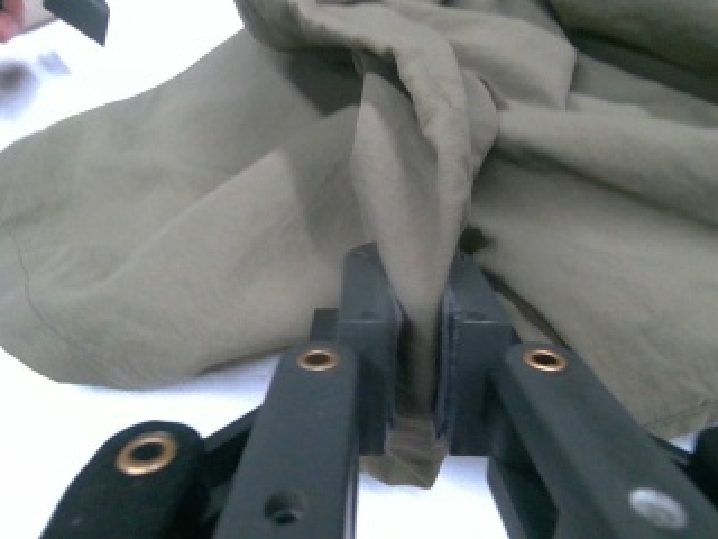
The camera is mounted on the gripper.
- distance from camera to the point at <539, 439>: 2.4 inches
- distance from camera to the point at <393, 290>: 3.7 inches
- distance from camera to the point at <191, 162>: 8.2 inches
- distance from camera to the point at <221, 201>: 6.6 inches
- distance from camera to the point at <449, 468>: 4.7 inches
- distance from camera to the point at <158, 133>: 8.9 inches
